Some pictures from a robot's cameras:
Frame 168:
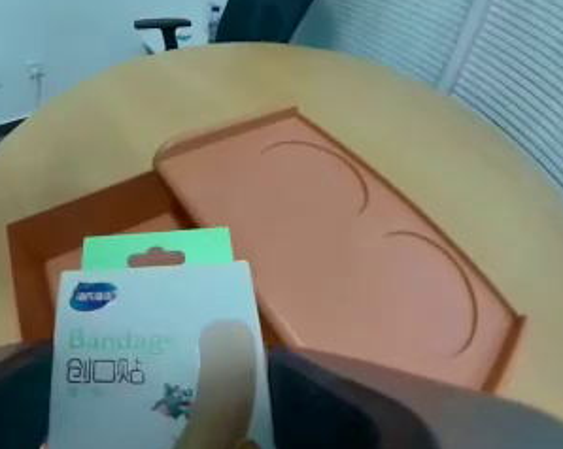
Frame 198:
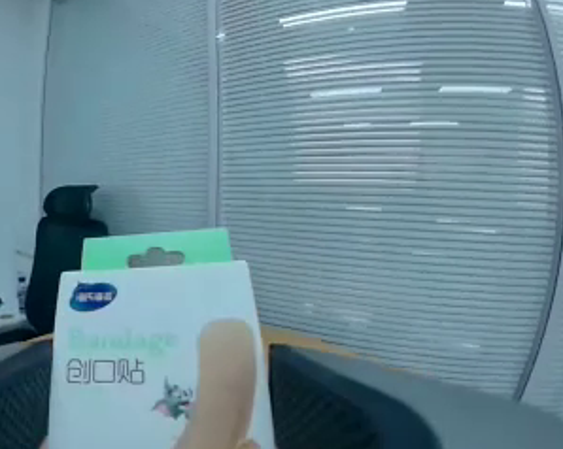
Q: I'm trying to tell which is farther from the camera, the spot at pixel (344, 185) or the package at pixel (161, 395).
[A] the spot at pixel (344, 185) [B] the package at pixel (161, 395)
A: [A] the spot at pixel (344, 185)
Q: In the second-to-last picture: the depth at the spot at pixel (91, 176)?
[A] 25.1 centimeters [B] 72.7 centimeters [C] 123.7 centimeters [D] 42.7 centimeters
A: [A] 25.1 centimeters
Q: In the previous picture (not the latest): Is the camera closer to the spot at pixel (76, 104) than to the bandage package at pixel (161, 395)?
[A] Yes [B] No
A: [B] No
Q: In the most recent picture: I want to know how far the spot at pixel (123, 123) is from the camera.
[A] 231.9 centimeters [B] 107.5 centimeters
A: [B] 107.5 centimeters
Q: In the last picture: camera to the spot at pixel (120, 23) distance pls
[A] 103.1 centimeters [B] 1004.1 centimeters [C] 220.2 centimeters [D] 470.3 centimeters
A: [A] 103.1 centimeters
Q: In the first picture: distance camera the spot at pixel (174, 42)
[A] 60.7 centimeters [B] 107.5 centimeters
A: [B] 107.5 centimeters
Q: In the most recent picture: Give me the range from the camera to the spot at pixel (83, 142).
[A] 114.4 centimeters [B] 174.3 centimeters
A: [A] 114.4 centimeters
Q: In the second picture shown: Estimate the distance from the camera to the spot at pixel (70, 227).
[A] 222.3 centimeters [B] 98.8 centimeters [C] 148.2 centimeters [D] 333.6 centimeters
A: [B] 98.8 centimeters
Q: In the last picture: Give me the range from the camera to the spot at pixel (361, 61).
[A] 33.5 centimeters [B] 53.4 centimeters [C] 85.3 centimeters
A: [C] 85.3 centimeters
